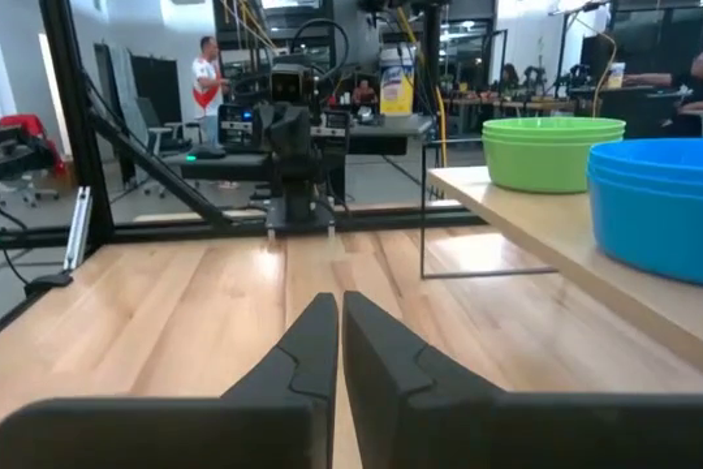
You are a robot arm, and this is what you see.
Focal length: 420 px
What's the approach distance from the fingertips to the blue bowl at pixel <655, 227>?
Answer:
0.103 m
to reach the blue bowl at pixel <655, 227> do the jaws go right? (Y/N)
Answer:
Y
